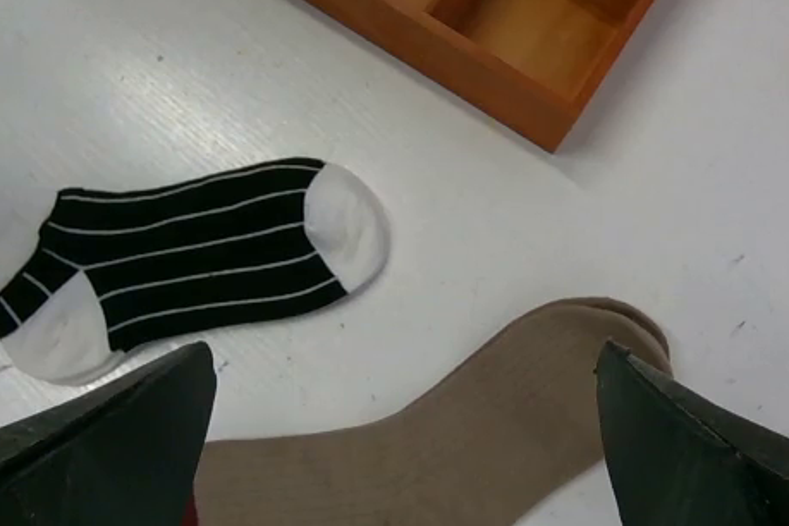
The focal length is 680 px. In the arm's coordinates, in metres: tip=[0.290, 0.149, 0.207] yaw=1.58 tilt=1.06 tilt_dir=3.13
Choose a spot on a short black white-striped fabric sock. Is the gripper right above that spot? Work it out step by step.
Short black white-striped fabric sock: pixel (272, 239)
Going straight down, the gripper lands at: (403, 385)
Offset right in the picture: about -0.066 m
Offset up in the picture: about 0.073 m
Picture right, in the arm's axes = (cos(yaw), sin(yaw)) = (cos(1.58), sin(1.58)) = (-0.009, 1.000)
Picture up, in the arm's axes = (-sin(yaw), cos(yaw)) = (-1.000, -0.009)
Move = offset right * picture right + offset up * picture up = -0.066 * (-0.009, 1.000) + 0.073 * (-1.000, -0.009) = (-0.072, -0.067) m
New position = tip + move = (0.290, 0.149) + (-0.072, -0.067) = (0.218, 0.082) m
Distance to move = sqrt((-0.072)^2 + (-0.067)^2) = 0.098 m
Lined up (within 0.02 m)? 0.098 >= 0.02, so no
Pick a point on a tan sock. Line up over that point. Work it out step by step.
Tan sock: pixel (391, 509)
Going straight down, the gripper lands at: (403, 385)
Offset right in the picture: about -0.005 m
Offset up in the picture: about -0.059 m
Picture right, in the arm's axes = (cos(yaw), sin(yaw)) = (cos(1.58), sin(1.58)) = (-0.009, 1.000)
Picture up, in the arm's axes = (-sin(yaw), cos(yaw)) = (-1.000, -0.009)
Move = offset right * picture right + offset up * picture up = -0.005 * (-0.009, 1.000) + (-0.059) * (-1.000, -0.009) = (0.059, -0.004) m
New position = tip + move = (0.290, 0.149) + (0.059, -0.004) = (0.349, 0.145) m
Distance to move = sqrt(0.059^2 + (-0.004)^2) = 0.059 m
Lined up before the move (within 0.02 m)? 0.059 >= 0.02, so no
